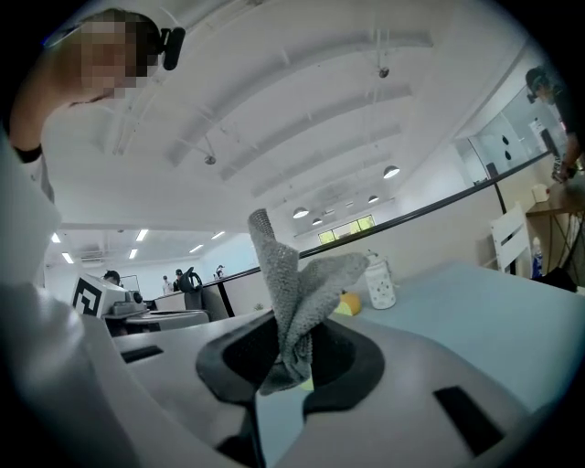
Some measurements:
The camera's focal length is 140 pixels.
What's the extra depth of the surface at (314, 150) beyond the surface at (234, 151)? Reply in plain English. Answer: Estimated 0.79 m.
Please report the distance between the lens and the surface at (388, 324). Reply in plain English. Answer: Maybe 0.29 m.
what is distance of the surface at (385, 174) to the camera
Reply in plain English. Answer: 3.25 m or so.
Say the depth of the surface at (283, 143). Reply in plain English. Answer: Roughly 2.95 m from the viewpoint.
What distance is there between the surface at (346, 186) and the surface at (314, 150)? Reply in plain English. Answer: It's about 2.52 m.
Estimate the distance between the camera and the surface at (346, 186). Reply in plain English. Answer: The camera is 5.32 m from the surface at (346, 186).
Need depth of the surface at (275, 201) from the camera. Reply in plain English. Answer: 5.13 m, roughly.
The surface at (234, 151) to the surface at (385, 174), how far? Reply in plain English. Answer: Around 3.95 m, point to point.
